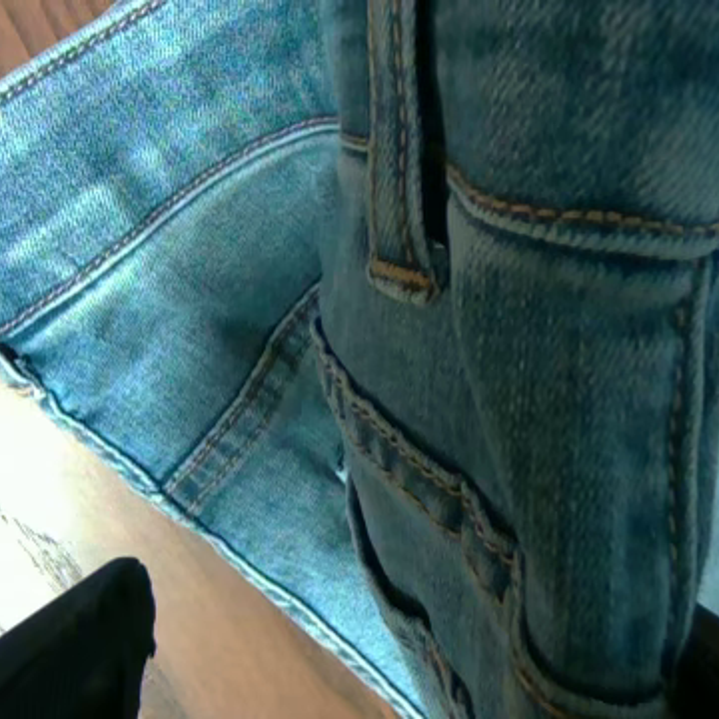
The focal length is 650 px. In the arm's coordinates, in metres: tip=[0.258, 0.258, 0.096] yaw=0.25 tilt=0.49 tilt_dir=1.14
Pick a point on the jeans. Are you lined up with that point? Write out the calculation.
Jeans: pixel (212, 222)
Spot straight below the gripper: (258, 446)
Offset right in the image ≈ -0.013 m
Offset up in the image ≈ 0.064 m
Image right, in the arm's axes = (cos(yaw), sin(yaw)) = (cos(0.25), sin(0.25)) = (0.969, 0.247)
Image up, in the arm's axes = (-sin(yaw), cos(yaw)) = (-0.247, 0.969)
Move = offset right × image right + offset up × image up = -0.013 × (0.969, 0.247) + 0.064 × (-0.247, 0.969) = (-0.028, 0.059) m
New position = tip + move = (0.258, 0.258) + (-0.028, 0.059) = (0.230, 0.317) m
Length of the move = √((-0.028)² + 0.059²) = 0.065 m
Lined up (within 0.02 m)? 0.065 ≥ 0.02, so no
